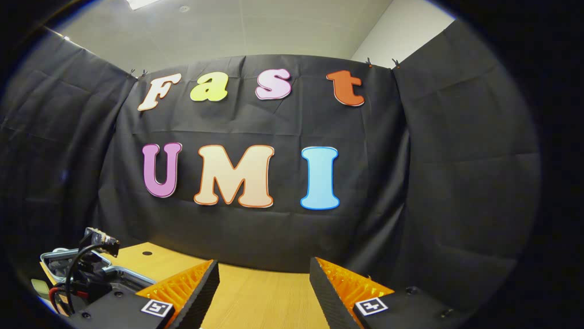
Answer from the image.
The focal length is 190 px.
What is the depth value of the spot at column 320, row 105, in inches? 35.9 in
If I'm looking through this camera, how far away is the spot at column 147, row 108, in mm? 888 mm
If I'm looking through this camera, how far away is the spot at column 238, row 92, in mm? 938 mm
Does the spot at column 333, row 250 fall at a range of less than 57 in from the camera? yes
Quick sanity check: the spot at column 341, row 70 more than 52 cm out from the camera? yes
